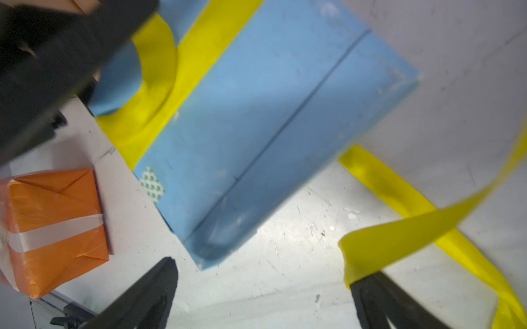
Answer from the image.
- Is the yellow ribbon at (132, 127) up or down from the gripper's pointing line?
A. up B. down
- A
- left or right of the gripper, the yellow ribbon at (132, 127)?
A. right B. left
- B
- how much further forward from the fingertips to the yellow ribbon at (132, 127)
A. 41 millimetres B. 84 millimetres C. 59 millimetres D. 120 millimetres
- A
